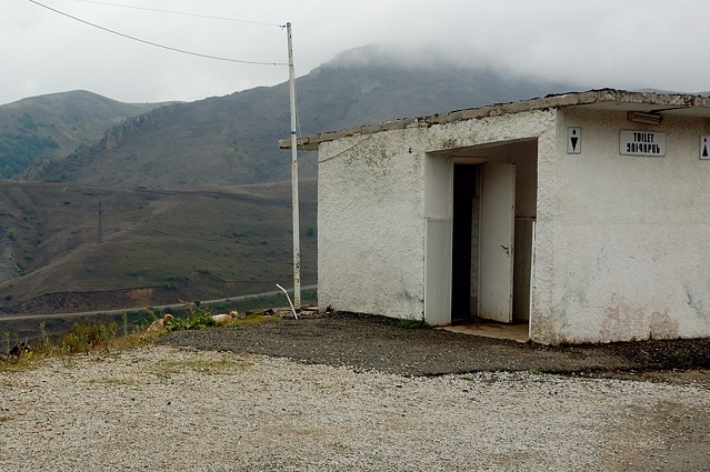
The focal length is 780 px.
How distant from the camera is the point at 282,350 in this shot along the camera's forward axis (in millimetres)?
10468

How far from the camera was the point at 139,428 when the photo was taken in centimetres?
633

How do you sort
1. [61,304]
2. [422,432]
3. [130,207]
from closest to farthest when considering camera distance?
1. [422,432]
2. [61,304]
3. [130,207]

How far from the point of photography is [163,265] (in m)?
55.1

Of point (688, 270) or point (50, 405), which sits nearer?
point (50, 405)

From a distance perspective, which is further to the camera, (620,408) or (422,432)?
(620,408)

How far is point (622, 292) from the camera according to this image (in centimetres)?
1104

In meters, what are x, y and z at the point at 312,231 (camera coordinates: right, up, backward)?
(-3.61, 0.38, -65.87)

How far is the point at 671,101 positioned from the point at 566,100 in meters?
1.38

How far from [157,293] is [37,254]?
17818mm

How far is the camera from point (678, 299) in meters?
11.6

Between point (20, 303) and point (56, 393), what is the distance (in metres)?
45.5

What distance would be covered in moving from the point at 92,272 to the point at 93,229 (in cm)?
1407

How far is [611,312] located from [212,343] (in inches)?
215

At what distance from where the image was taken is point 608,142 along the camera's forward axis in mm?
10802

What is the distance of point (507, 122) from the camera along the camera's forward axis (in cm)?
1094

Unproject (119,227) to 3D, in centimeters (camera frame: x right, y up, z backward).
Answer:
(-2025, 74, -6556)

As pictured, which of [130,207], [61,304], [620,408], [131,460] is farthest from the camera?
[130,207]

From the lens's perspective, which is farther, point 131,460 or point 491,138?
point 491,138

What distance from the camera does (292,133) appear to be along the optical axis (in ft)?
48.9

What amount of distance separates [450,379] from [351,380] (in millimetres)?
1088

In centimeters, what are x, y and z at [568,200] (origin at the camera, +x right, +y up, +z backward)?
(276, 47, -1049)

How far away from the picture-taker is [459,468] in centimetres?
558
